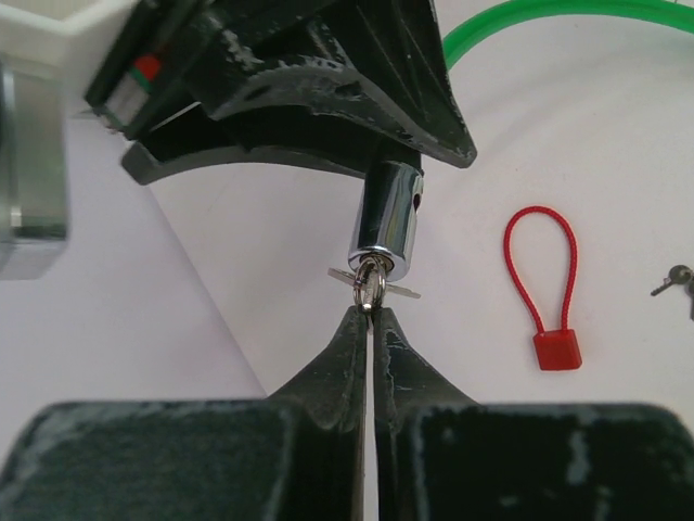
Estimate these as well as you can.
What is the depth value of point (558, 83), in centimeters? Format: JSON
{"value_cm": 35.1}
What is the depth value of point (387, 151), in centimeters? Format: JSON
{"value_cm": 17.5}
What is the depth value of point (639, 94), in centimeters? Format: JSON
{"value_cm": 32.1}
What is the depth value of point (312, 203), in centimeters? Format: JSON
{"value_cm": 53.4}
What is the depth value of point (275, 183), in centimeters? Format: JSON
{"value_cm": 56.3}
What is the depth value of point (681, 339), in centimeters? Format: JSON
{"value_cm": 33.7}
